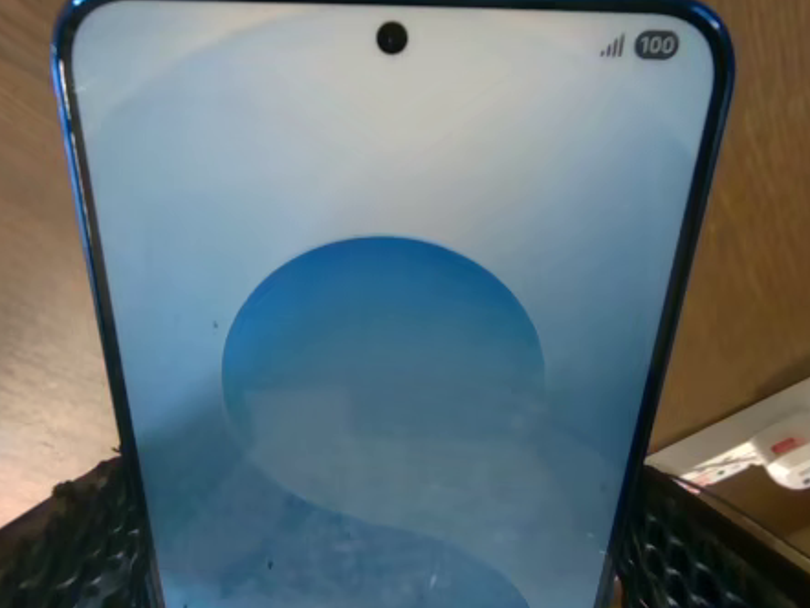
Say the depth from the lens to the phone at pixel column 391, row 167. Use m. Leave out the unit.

0.070

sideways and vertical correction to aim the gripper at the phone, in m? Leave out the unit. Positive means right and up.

[+0.001, +0.054]

